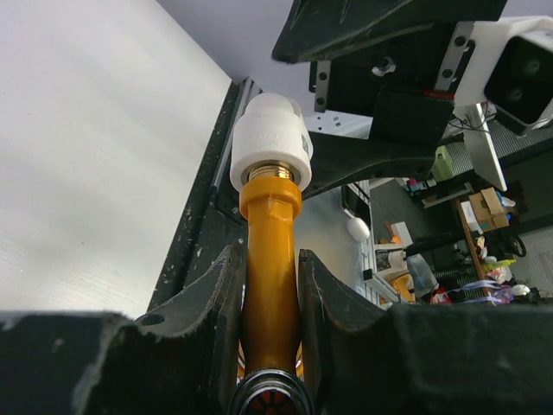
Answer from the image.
Q1. how far is the spot at [225, 139] from the spot at [161, 163] in real life
Report lengths in inches. Leave out the unit.
A1. 7.1

Q2. How much distance separates the camera from the spot at [441, 216]? Report lengths in inches. Leave out the unit.
A2. 196.1

Q3. How far is the spot at [225, 139] from where the picture was taken? Report lengths in inches. Leave out the unit.
A3. 25.8

Q4. Checking: how far is the spot at [479, 203] from my camera right now? Report lengths in inches. Leave out the unit.
A4. 117.1

Q5. For this photo, is the spot at [161, 163] or the spot at [496, 247] closer to the camera?
A5. spot at [161, 163]

